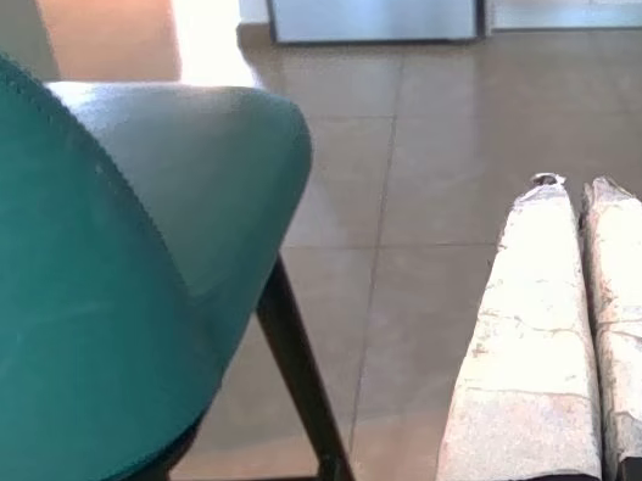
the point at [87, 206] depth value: 320 mm
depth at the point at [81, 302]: 341 mm
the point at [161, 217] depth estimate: 504 mm
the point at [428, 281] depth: 1425 mm
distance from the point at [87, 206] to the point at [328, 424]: 587 mm
